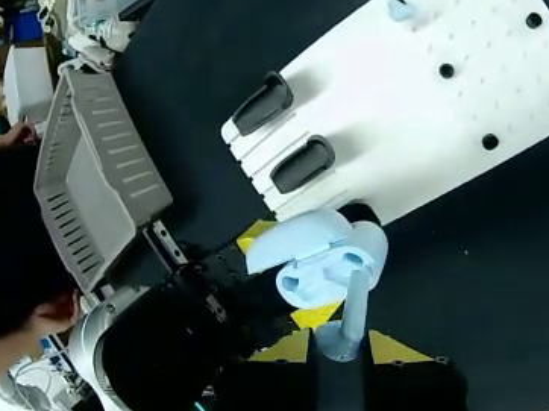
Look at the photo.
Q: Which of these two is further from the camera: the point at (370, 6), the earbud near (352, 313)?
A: point at (370, 6)
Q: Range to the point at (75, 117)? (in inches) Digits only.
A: 17.0
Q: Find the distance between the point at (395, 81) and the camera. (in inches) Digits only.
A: 8.4
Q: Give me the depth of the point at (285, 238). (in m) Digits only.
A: 0.115
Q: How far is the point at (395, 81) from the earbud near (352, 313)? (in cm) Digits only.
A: 18.2
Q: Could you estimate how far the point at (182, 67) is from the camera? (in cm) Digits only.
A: 32.1
